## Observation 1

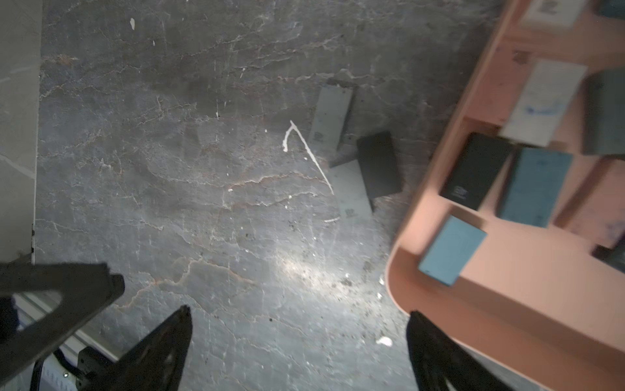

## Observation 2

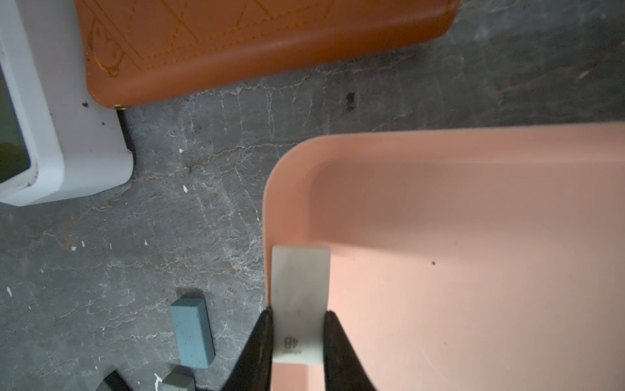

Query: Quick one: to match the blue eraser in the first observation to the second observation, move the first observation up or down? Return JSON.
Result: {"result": "down"}
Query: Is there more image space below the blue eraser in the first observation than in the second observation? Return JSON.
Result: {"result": "yes"}
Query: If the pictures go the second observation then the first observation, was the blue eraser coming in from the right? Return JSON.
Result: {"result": "no"}
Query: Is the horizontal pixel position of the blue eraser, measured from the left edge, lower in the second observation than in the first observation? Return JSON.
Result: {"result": "yes"}
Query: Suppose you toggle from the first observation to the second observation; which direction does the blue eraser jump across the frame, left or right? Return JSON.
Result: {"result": "left"}
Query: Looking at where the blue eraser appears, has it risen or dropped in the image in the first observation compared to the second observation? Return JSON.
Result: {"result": "risen"}
